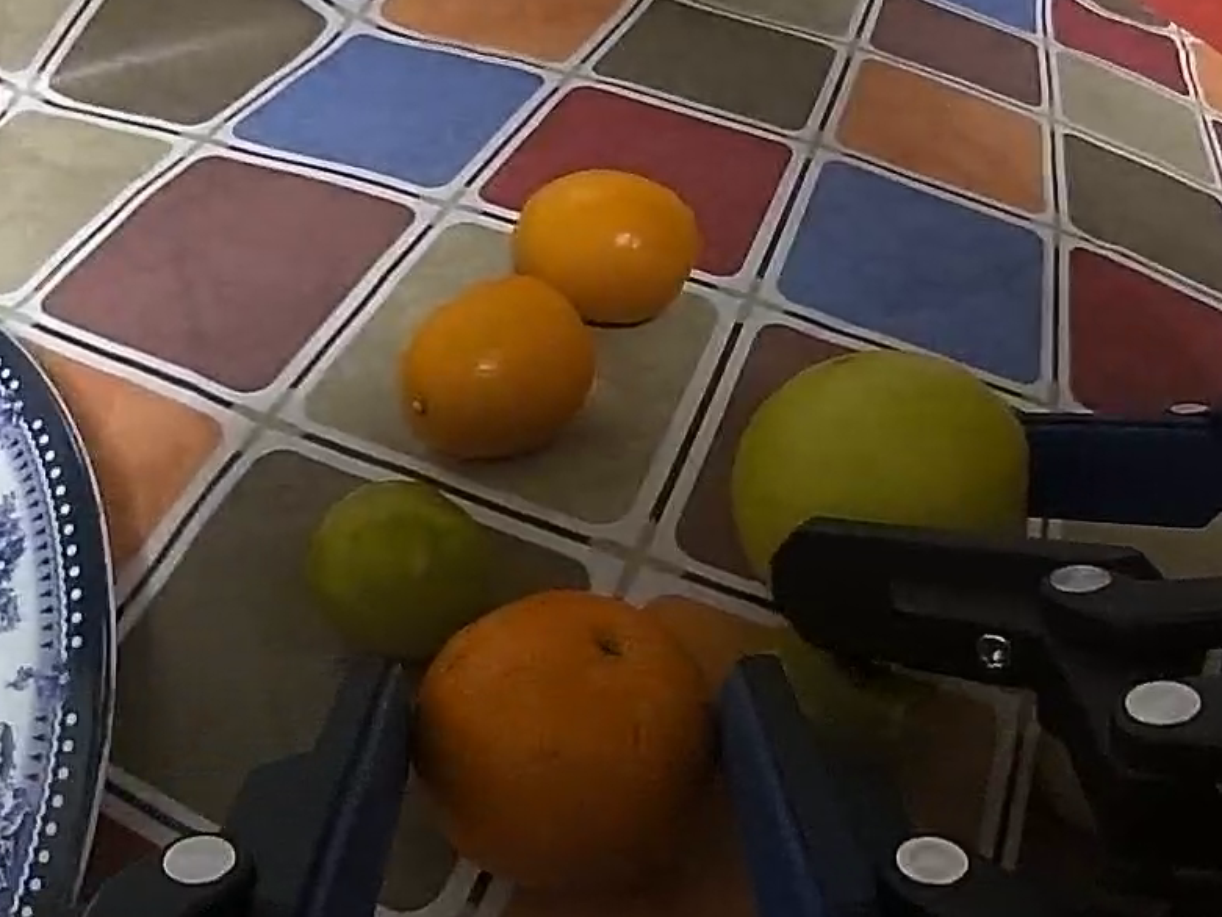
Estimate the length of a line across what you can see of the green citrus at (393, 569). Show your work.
Real span ~ 2.7 cm
Edges: (331, 622), (465, 510)
Span in pixels = sqrt((465 - 331)**2 + (622 - 510)**2) = 175 px
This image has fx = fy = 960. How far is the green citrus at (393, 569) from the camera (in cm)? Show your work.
Depth = focal length * real span / span in pixels = 960 * 2.7 / 175 = 14.8 cm
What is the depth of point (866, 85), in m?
0.29
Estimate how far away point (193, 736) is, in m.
0.14
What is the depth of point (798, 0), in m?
0.33
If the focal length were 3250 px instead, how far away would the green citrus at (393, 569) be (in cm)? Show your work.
Depth = focal length * real span / span in pixels = 3250 * 2.7 / 175 = 50.1 cm
